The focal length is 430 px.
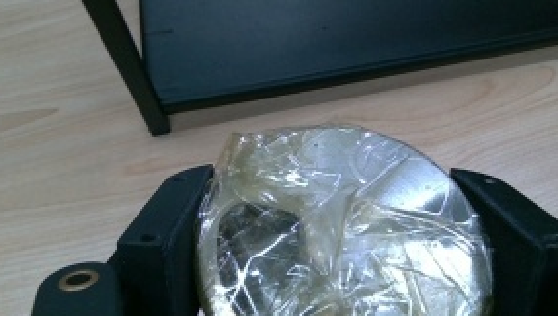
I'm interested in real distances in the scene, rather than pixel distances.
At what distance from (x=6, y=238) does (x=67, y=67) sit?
0.369 feet

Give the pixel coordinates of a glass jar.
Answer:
(344,260)

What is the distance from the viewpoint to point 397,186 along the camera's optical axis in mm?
81

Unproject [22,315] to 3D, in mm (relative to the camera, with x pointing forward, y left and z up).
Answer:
(187, 113, -70)

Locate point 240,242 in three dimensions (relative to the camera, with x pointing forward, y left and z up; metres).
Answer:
(0.077, 0.007, -0.016)

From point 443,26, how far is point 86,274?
25.4 centimetres

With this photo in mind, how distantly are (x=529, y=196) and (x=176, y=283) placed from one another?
19.8cm

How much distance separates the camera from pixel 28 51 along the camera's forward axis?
27.5cm

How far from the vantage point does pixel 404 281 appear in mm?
72

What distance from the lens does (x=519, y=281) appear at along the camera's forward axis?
0.073m

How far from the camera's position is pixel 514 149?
22.4cm

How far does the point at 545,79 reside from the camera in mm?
250

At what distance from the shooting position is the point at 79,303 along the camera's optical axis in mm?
62

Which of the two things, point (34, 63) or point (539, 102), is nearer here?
point (539, 102)

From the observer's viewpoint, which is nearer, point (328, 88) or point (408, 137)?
point (408, 137)

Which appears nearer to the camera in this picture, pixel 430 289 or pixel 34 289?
pixel 430 289

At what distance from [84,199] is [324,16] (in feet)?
0.574

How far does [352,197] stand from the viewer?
0.261ft
